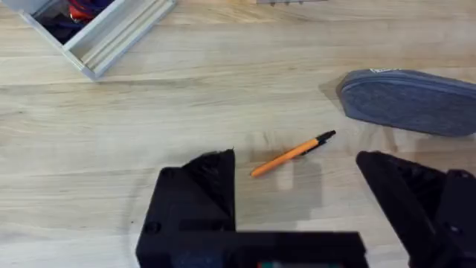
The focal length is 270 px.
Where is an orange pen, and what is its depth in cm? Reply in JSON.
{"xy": [293, 153], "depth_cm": 41.2}
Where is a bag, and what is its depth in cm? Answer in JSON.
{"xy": [409, 100], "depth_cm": 36.5}
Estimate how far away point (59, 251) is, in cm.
38.1
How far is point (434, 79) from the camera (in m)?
0.348
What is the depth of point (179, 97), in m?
0.423
